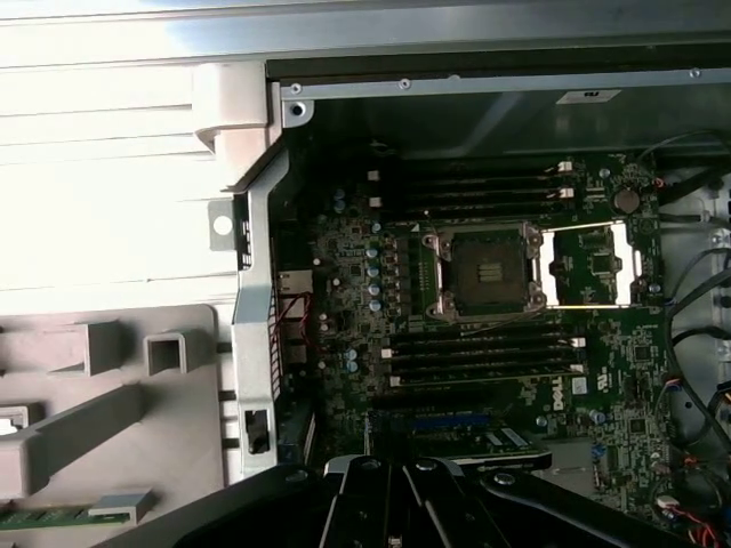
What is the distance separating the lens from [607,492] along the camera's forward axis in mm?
359

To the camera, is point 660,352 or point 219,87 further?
point 660,352

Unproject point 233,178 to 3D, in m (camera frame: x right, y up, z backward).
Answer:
(-0.060, 0.048, -0.208)

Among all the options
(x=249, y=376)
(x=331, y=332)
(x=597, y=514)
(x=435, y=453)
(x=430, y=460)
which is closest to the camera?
(x=597, y=514)

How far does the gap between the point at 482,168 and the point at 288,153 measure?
0.630 ft

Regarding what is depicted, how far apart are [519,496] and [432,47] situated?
0.190m

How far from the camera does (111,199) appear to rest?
369 millimetres

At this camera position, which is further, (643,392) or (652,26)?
(643,392)

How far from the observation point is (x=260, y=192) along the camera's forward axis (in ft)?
0.719

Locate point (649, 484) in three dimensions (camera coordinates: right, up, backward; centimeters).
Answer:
(23.1, -16.3, -36.1)

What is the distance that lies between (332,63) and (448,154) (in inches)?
6.55

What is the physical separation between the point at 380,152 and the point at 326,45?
12.9cm

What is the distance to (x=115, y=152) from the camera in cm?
36.9

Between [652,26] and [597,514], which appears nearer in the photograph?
[597,514]

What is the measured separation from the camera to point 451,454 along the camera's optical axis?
292 mm

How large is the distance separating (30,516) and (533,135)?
47.7 centimetres

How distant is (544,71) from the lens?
0.694 ft

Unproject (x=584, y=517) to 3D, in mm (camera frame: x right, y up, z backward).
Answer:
(44, -46, -88)

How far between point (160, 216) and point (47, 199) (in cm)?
9.4

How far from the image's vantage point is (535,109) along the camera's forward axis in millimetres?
264

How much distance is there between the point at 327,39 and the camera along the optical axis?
0.677 ft

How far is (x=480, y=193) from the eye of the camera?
0.357m

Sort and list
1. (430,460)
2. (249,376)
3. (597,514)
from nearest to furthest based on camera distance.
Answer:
(597,514)
(430,460)
(249,376)
